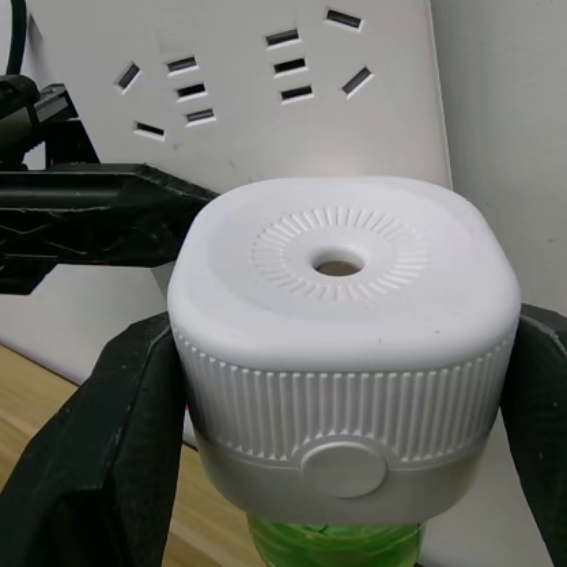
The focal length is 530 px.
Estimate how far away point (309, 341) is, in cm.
7.1
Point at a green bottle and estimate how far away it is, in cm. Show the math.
Position in the image: (312, 558)
Edges: (260, 554), (414, 561)
Size in pixels = √((414 − 260)² + (561 − 554)²) = 154 px
Real size ≈ 3.4 cm
Distance = focal length × real size ÷ size in pixels = 530 × 3.4 ÷ 154 = 11.7 cm
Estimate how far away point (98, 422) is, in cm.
6.5
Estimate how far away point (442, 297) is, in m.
0.079
